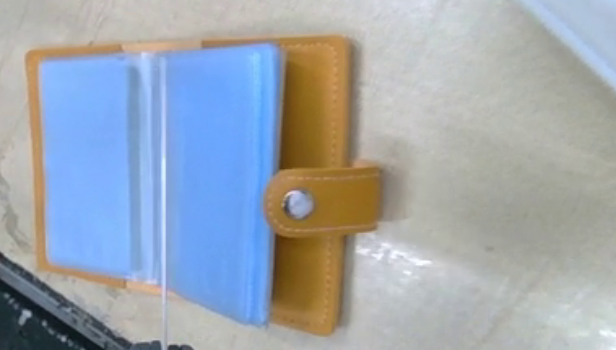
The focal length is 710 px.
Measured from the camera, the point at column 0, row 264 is 349 mm away.
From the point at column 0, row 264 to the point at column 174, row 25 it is 166 mm.
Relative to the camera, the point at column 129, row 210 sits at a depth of 290 mm.
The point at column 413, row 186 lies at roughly 242 mm from the camera.
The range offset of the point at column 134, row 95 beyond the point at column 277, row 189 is 62 mm.
